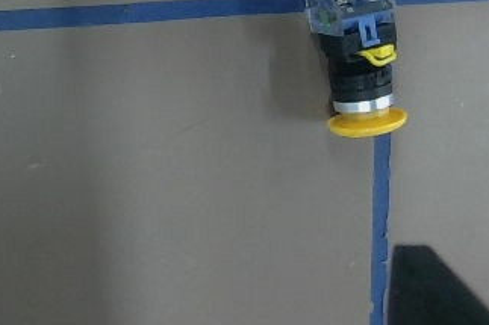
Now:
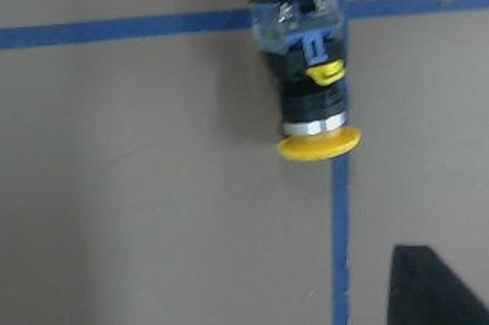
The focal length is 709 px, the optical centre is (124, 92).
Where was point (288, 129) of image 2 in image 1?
[339, 107]
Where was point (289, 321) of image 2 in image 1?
[330, 289]
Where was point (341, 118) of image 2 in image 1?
[390, 98]
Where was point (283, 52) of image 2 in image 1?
[340, 34]
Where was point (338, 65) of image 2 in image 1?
[390, 48]
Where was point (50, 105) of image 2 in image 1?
[113, 80]
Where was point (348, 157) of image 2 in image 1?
[392, 135]
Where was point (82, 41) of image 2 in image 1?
[144, 20]
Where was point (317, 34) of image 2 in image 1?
[371, 18]
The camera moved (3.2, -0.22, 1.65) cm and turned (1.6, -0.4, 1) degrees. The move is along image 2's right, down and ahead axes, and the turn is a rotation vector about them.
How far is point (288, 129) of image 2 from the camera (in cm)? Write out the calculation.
Same point in image 1: (339, 107)
Lens distortion: small
Without the rotation = (339, 107) rotated by (-1.6, 0.4, -1) degrees = (345, 123)
Shift in x = 345 - 288 = 57 px
Pixels from centre = 345 - 124 = 221 px
Depth = (focal length * move right - pixels from centre * move ahead) / shift = (709 * 3.2 - 221 * 1.65) / 57 = (2268.8 - 364.65) / 57 = 1904.15 / 57 = 33.4 cm
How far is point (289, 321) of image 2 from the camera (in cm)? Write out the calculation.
Same point in image 1: (330, 289)
Lens distortion: small
Without the rotation = (330, 289) rotated by (-1.6, 0.4, -1) degrees = (341, 307)
Shift in x = 341 - 289 = 52 px
Pixels from centre = 341 - 124 = 217 px
Depth = (focal length * move right - pixels from centre * move ahead) / shift = (709 * 3.2 - 217 * 1.65) / 52 = (2268.8 - 358.05) / 52 = 1910.75 / 52 = 36.7 cm
